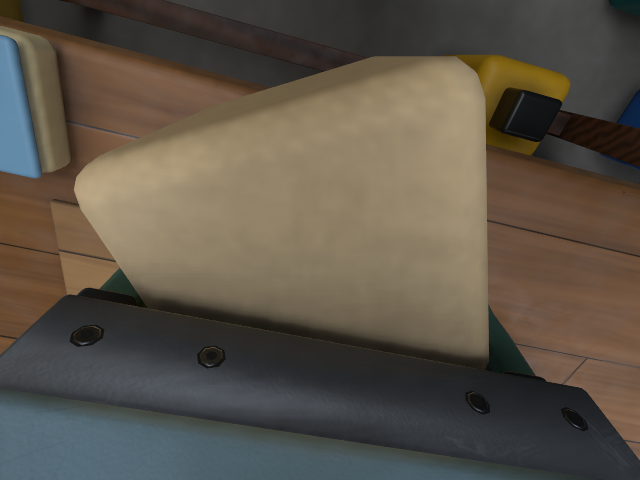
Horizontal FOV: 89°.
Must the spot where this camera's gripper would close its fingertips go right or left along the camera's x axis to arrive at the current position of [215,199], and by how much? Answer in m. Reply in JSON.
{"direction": "left", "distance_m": 0.020}

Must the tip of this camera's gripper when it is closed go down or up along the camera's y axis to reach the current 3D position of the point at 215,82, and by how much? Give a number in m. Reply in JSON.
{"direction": "up", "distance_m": 0.112}

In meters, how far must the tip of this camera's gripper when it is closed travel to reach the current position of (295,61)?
0.698

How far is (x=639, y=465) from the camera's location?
5.9 centimetres

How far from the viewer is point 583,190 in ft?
0.879

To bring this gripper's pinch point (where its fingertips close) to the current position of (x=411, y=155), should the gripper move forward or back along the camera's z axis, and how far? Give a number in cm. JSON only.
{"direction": "back", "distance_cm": 9.9}

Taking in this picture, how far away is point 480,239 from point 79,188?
0.249 feet

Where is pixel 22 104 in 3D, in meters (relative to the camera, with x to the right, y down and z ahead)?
(-0.187, -0.085, 0.205)

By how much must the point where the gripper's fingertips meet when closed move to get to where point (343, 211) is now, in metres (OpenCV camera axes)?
(0.003, -0.003, -0.094)

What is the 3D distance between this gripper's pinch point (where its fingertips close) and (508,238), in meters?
0.217

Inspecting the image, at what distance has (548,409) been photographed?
6.5 centimetres

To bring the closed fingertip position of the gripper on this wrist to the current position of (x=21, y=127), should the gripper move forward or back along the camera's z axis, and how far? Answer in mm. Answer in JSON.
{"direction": "forward", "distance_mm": 58}

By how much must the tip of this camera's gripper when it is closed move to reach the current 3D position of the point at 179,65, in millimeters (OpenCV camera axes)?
(-110, -133, 98)

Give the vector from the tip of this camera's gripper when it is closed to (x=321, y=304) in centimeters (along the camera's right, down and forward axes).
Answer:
(-0.1, 1.6, -8.3)

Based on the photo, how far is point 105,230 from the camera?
6.2cm

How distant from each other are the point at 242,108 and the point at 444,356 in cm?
7.2

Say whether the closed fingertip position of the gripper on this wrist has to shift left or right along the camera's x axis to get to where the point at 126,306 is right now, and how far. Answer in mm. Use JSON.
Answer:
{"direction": "left", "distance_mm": 38}

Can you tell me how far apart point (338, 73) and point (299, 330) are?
6.5cm

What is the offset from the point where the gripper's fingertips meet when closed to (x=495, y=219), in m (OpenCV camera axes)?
(0.151, -0.016, 0.129)

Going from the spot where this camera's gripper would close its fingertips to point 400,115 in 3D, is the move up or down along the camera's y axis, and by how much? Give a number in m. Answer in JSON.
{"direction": "up", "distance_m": 0.018}
